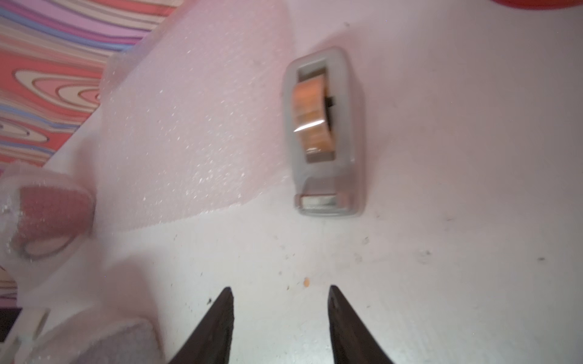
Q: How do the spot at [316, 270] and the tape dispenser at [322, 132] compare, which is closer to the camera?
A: The tape dispenser at [322, 132] sits closer.
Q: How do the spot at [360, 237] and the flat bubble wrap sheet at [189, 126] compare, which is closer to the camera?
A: The spot at [360, 237] sits closer.
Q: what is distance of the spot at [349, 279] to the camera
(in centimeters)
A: Estimated at 17.1 cm.
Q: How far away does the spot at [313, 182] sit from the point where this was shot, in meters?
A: That's 0.157 m.
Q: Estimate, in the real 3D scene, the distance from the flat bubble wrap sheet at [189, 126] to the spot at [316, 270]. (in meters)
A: approx 0.239 m
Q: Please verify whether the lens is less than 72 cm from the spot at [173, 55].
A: Yes.
